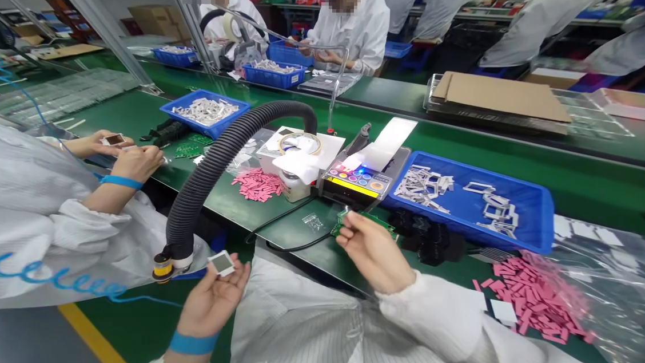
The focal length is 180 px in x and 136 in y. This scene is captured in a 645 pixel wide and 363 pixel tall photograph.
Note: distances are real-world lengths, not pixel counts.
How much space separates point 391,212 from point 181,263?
390 millimetres

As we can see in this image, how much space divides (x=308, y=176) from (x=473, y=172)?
36.3cm

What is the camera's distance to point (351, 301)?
13.46 inches

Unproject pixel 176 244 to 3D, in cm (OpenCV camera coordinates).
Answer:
(-17.7, 10.2, 19.0)

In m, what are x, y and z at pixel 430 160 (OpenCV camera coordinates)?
(0.241, -0.063, 0.456)

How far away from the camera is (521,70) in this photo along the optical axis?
269.5 cm

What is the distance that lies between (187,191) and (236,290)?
0.770ft

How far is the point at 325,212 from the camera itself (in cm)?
39.5

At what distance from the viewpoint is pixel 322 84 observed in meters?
0.768

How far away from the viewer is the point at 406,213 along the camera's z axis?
1.274ft

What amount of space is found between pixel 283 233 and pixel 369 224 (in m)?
0.183

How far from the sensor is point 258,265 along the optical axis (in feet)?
1.470

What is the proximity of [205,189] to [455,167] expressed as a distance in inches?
19.65

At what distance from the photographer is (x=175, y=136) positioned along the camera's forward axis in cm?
48.7

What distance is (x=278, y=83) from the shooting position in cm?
73.0

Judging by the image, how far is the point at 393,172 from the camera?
1.033 ft

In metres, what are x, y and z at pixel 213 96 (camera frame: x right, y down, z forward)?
(-0.379, -0.396, 0.565)

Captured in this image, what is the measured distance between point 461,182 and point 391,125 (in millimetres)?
330
